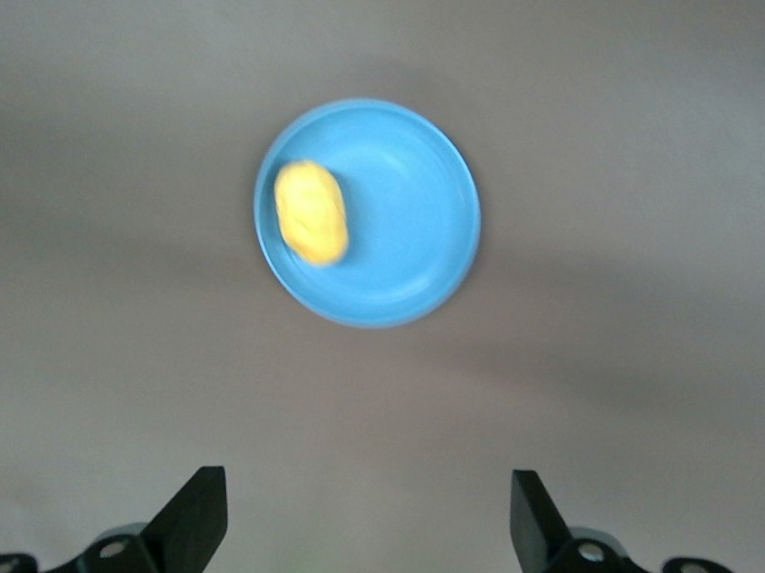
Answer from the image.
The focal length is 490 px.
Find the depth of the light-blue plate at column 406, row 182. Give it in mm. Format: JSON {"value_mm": 433}
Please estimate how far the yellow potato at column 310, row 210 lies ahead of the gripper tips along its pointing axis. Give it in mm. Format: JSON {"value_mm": 245}
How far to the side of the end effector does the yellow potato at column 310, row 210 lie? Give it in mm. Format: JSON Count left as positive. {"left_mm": 63}
